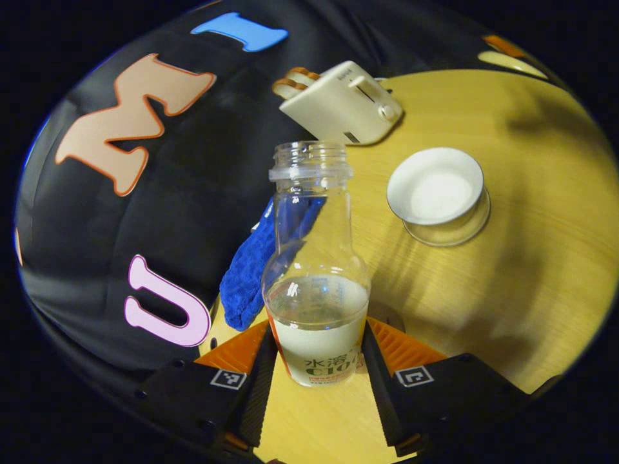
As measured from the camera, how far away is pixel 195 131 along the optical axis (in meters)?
0.339

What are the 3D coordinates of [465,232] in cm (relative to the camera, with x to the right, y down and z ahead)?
(12.9, 0.0, 13.5)

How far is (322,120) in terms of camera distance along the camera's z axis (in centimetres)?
30.4

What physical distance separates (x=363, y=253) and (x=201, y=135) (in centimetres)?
41.1

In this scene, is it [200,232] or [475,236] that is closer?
[475,236]

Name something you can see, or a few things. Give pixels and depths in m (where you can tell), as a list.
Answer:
- white teacup (437, 193): 0.147 m
- coaster (389, 317): 0.160 m
- clear water bottle (316, 283)

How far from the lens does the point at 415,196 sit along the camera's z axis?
159mm

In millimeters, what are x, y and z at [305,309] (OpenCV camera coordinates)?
(-2, 40, 89)

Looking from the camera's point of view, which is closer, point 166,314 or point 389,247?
point 389,247

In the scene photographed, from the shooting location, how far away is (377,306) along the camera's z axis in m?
0.175

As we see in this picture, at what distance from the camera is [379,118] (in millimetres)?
267

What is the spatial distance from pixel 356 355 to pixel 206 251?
45.3cm

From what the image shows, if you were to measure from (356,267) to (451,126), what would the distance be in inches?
10.36

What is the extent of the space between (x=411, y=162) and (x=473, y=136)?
0.116 m

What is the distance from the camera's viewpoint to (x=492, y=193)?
132 mm

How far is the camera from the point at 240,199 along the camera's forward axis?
46.0 cm

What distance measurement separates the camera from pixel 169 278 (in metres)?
0.429

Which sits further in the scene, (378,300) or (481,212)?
(378,300)
